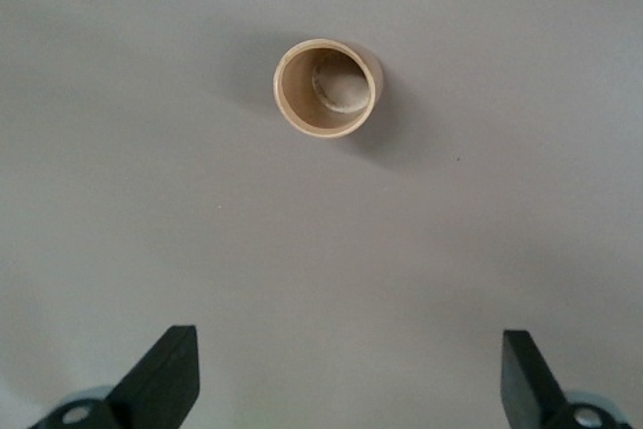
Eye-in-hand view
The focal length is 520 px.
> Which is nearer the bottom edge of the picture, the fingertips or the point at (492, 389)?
The point at (492, 389) is closer to the bottom edge than the fingertips.
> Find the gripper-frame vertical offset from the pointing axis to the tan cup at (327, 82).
You'd move 8.8 cm up.
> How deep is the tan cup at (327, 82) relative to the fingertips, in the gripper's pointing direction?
About 37.9 cm.
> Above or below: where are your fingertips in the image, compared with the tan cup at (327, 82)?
In the image, the fingertips are below the tan cup at (327, 82).
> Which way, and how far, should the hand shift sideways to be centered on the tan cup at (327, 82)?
Close to 4.8 cm to the left.
